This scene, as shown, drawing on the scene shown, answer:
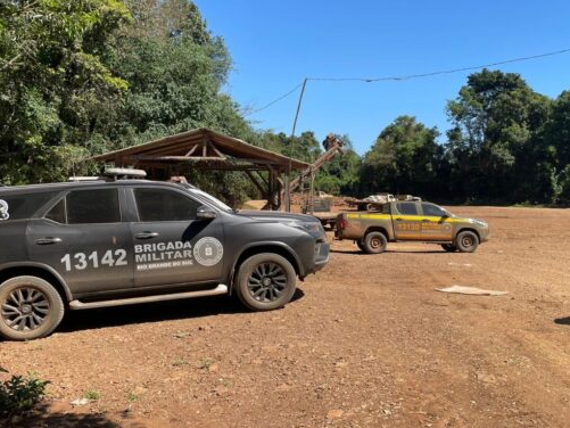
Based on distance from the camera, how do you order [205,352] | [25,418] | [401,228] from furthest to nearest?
1. [401,228]
2. [205,352]
3. [25,418]

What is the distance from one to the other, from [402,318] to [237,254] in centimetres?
224

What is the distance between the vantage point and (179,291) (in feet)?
23.6

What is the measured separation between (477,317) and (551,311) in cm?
121

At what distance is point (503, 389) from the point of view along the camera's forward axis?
4462 millimetres

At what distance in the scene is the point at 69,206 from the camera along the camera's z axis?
6851 millimetres

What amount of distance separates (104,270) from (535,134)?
58331 mm

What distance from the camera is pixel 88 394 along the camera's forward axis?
4.61 metres

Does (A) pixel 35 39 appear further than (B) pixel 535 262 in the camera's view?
No

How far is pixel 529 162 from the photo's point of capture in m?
57.5

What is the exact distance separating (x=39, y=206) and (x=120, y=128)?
1337cm

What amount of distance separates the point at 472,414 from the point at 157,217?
14.8 ft

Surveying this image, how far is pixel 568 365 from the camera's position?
5067 millimetres

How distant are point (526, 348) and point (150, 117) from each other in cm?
1696

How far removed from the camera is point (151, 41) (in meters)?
21.2

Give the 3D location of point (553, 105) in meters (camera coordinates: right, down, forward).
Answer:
(27.58, -11.16, 56.87)

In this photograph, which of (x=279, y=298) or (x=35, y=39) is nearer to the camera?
(x=279, y=298)

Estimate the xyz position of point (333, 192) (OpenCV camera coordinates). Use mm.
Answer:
(6496, -2787, 74113)

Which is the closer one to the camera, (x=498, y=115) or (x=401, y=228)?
(x=401, y=228)

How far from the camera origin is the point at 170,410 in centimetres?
430

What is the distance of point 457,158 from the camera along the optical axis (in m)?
64.6

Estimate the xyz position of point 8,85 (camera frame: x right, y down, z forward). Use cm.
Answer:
(-624, -289, 1281)

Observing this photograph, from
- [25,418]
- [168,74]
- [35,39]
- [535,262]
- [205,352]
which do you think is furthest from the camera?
[168,74]
